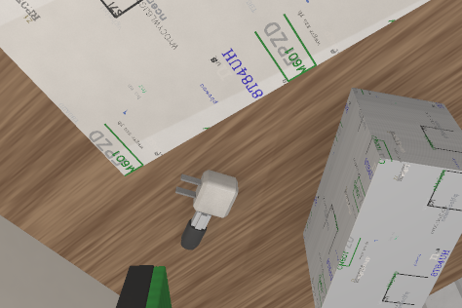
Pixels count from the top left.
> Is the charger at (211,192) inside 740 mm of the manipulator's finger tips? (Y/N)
Y
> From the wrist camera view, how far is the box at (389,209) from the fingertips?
about 231 mm
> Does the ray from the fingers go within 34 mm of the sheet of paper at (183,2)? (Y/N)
N
